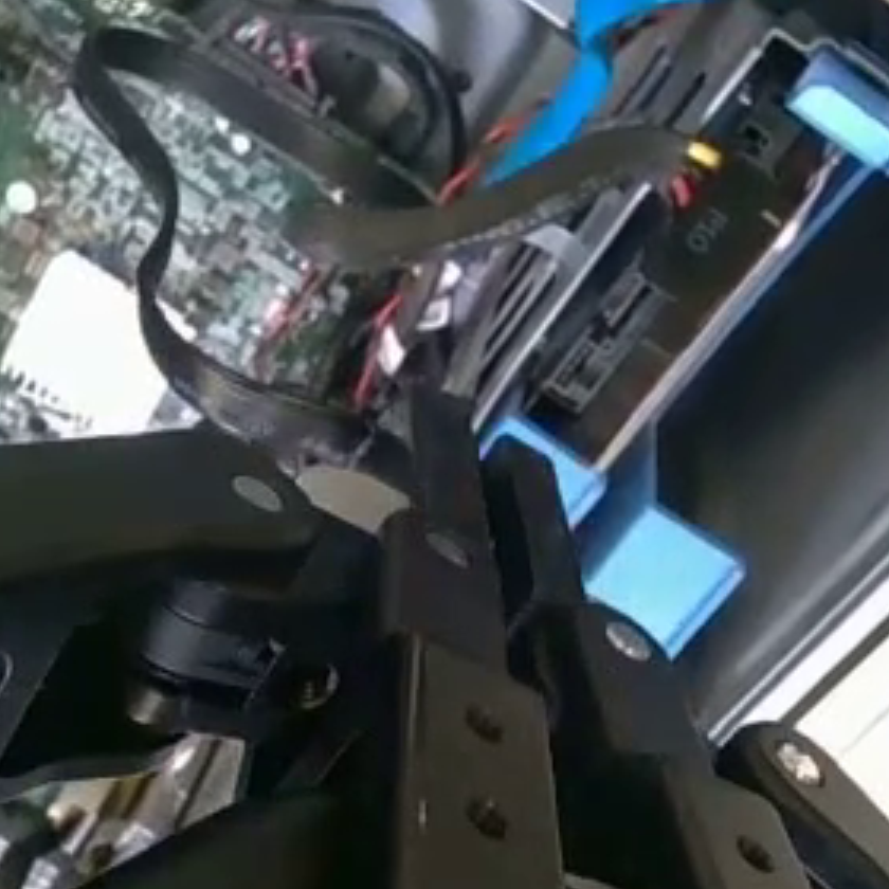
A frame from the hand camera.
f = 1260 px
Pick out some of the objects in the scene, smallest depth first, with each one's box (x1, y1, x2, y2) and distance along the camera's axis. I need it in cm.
1. black power cable: [289, 127, 718, 273]; 17.9 cm
2. black power cable: [98, 25, 429, 210]; 33.5 cm

